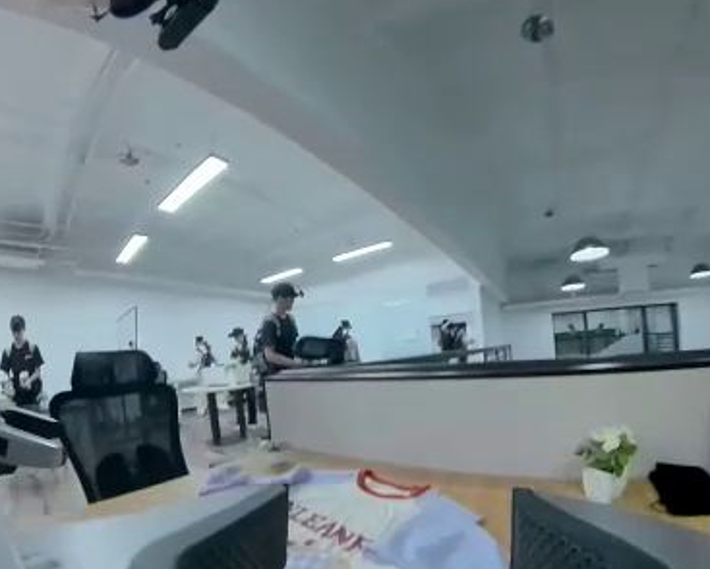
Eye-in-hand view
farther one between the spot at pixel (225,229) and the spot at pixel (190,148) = spot at pixel (225,229)
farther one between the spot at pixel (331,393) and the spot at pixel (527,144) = spot at pixel (527,144)
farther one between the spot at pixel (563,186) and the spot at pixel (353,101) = spot at pixel (563,186)
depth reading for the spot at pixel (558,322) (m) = 5.41
